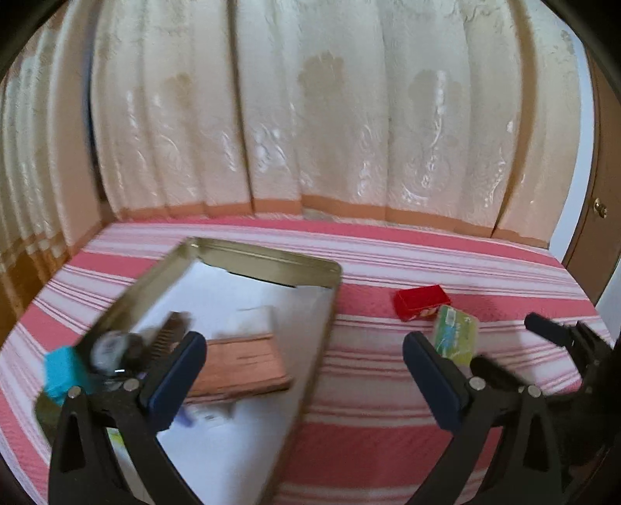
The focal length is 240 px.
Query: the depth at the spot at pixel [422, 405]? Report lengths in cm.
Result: 15.6 cm
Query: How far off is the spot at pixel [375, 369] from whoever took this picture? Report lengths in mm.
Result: 190 mm
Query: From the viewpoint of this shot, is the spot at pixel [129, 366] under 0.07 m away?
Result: no
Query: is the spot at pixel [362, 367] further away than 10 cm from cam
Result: yes
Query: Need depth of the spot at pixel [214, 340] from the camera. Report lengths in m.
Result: 0.146 m
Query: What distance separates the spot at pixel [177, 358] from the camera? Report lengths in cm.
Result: 8.0 cm
